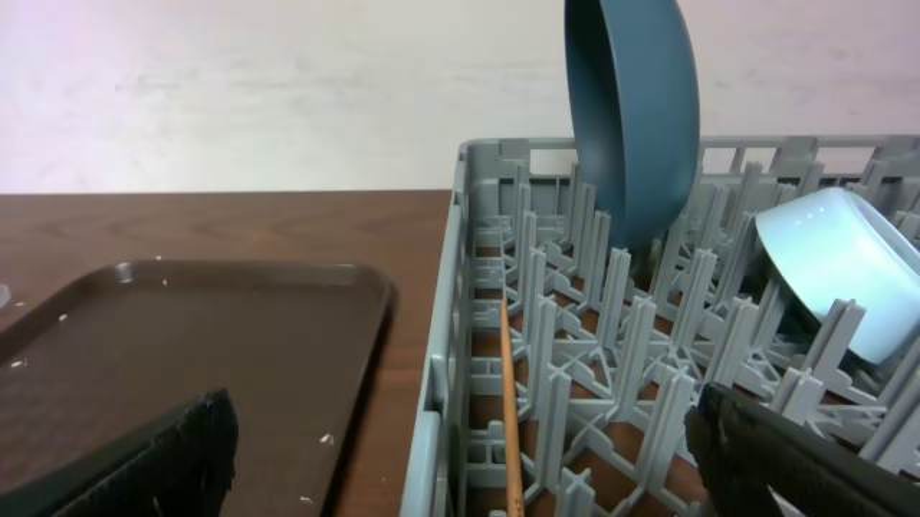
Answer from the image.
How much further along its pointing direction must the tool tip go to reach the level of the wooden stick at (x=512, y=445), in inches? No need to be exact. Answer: It's 5 in.
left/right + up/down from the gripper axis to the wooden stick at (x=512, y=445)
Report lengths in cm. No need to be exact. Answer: Move the gripper 3 cm right and 13 cm down.
